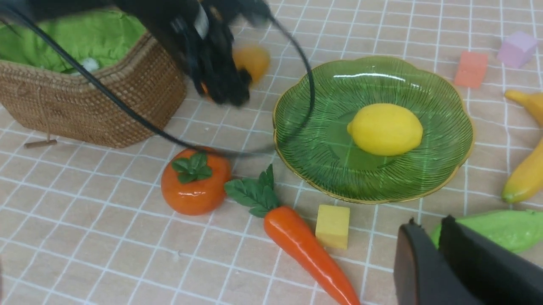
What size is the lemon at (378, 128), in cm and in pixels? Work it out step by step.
Real size ≈ 9.1 cm
Endpoints: (347, 125), (422, 133)
Size in the image = √((422 − 347)² + (133 − 125)²) = 75 px
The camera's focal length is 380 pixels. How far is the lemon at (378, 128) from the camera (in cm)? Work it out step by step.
Distance = focal length × real size ÷ size in the image = 380 × 9.1 ÷ 75 = 46.1 cm
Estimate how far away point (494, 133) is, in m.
0.51
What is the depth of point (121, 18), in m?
0.56
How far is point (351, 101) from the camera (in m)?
0.57
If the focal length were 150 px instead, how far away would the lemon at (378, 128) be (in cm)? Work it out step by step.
Distance = focal length × real size ÷ size in the image = 150 × 9.1 ÷ 75 = 18.2 cm
